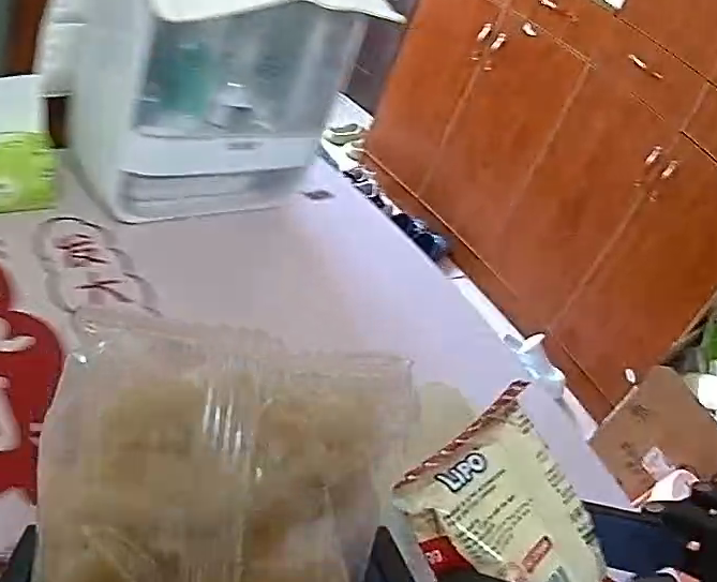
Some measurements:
1. Estimate the distance between the camera and the spot at (249,493). Report lengths in m. Roughly is fine.
0.1 meters.
2. Estimate the distance between the camera and the spot at (332,562). Report lengths in m. Roughly is fine.
0.1 meters.
3. Estimate the distance between the camera and the spot at (299,219).
[A] 0.8 meters [B] 0.3 meters
A
4. Estimate the distance between the camera and the spot at (454,147).
[A] 1.5 meters [B] 2.2 meters
B
5. Estimate the distance between the camera and the spot at (685,136).
[A] 5.7 meters [B] 1.6 meters [C] 3.1 meters
B
6. Estimate the distance between the camera and the spot at (630,371).
[A] 7.6 meters [B] 4.8 meters [C] 3.0 meters [D] 1.9 meters
D
